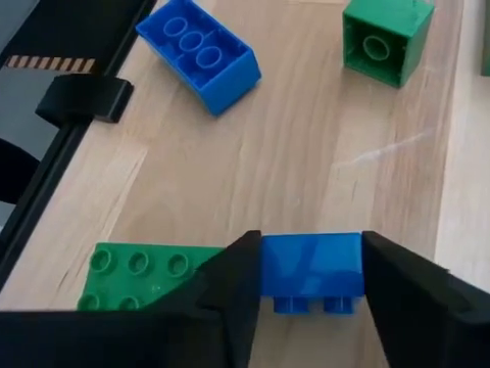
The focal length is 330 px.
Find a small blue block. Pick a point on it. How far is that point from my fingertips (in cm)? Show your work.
Where the fingertips would meet: at (317, 240), depth ≈ 10.9 cm
Small blue block: at (311, 268), depth ≈ 9.8 cm
Ahead = object depth − fingertip depth = 9.8 − 10.9 = -1.1 cm
Right of the fingertips ≈ -0.3 cm
Down from the fingertips ≈ 0.6 cm
Distance = √(ahead² + right² + down²) = √((-1.1)² + (-0.3)² + 0.6²) = 1.3 cm
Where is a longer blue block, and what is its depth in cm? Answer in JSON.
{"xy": [199, 53], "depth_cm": 15.3}
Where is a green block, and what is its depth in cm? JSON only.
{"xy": [145, 275], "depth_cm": 12.0}
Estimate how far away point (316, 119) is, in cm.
15.4
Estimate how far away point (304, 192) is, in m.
0.141
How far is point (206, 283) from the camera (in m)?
0.066
